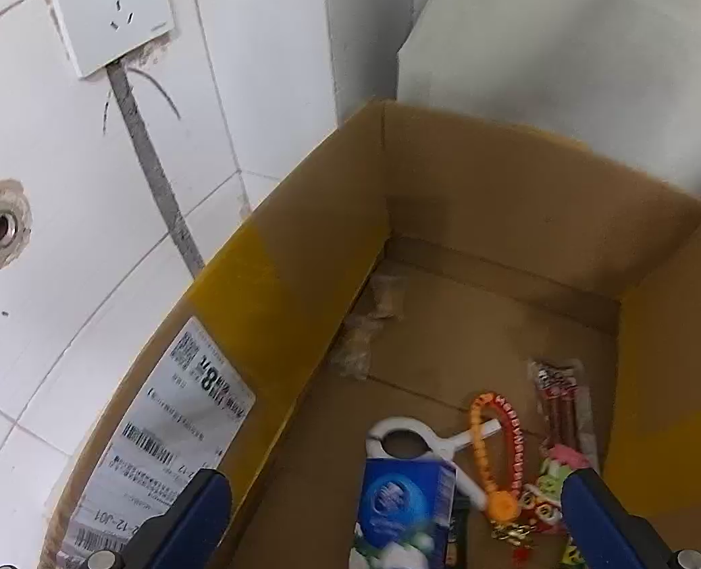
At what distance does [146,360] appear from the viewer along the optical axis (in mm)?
150

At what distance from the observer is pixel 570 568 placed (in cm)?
17.7

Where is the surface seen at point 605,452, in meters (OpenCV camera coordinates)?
(0.178, 0.113, 0.233)

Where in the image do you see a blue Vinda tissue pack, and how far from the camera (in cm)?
(404,521), 19.8 cm

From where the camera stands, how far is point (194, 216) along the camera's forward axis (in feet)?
1.188

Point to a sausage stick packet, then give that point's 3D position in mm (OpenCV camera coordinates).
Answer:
[562,408], at (152, 86, 261)

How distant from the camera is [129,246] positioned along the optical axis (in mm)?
307

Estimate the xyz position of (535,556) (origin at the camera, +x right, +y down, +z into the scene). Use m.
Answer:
(0.115, 0.169, 0.201)

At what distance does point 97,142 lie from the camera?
0.247 meters

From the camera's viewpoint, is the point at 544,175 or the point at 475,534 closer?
the point at 475,534

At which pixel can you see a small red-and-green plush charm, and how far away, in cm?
(546, 495), 21.3 cm

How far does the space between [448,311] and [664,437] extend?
19.8 centimetres

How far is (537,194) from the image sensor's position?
0.841ft

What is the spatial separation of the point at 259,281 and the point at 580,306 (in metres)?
0.253

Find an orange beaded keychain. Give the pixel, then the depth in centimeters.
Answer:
[495, 441], 25.7 centimeters

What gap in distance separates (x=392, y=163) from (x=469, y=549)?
0.270 meters

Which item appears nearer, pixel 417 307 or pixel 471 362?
pixel 471 362

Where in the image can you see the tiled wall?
(16,117)

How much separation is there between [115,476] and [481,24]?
286 millimetres

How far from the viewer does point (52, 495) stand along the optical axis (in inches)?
10.24

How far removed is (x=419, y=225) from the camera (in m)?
0.327

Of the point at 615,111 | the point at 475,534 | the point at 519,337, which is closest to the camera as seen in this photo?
the point at 615,111

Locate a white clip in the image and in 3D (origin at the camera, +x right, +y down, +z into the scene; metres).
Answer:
[407,441], at (0.037, 0.104, 0.261)
